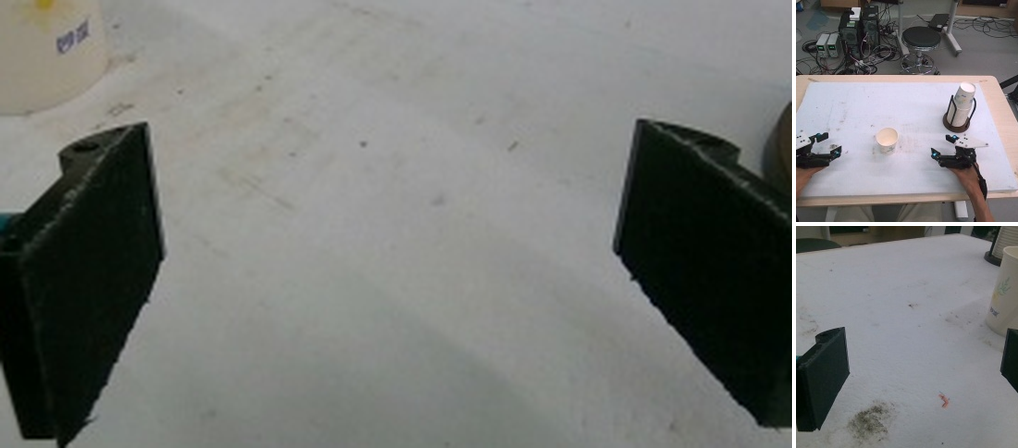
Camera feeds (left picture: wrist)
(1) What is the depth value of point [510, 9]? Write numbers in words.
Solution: two hundred forty-two millimetres
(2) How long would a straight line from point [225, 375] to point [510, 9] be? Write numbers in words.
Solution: one hundred seventy-nine millimetres
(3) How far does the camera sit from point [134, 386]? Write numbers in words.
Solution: one hundred thirty-one millimetres
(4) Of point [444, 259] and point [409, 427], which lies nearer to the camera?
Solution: point [409, 427]
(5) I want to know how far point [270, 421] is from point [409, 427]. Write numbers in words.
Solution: twenty-eight millimetres
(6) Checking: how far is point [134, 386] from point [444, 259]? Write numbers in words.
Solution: seventy-eight millimetres
